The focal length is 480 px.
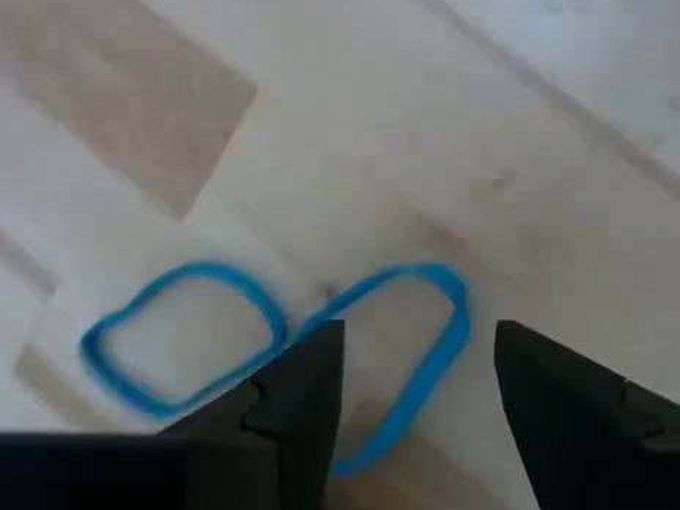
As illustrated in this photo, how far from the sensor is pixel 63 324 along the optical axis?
0.166m

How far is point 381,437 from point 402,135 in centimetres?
8.7

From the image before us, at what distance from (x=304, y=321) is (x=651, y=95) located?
106 millimetres

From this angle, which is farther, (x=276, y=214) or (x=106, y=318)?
(x=106, y=318)

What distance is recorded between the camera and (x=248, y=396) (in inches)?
2.77

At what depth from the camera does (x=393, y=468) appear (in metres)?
0.141

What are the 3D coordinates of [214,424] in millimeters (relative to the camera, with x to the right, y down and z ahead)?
(-16, 22, 62)

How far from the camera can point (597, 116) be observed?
0.108 m

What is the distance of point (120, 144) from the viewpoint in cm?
14.6

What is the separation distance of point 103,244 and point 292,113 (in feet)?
0.247

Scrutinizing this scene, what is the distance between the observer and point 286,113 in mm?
130

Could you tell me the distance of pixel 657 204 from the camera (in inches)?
4.22

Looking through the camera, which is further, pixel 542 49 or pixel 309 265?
pixel 309 265

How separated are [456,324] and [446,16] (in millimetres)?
78

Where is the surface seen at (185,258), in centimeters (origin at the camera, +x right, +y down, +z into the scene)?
(-4.6, 0.1, 14.7)

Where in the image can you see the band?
[274, 350]

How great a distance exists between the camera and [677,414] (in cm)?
6.0

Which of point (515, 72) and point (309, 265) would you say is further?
point (309, 265)
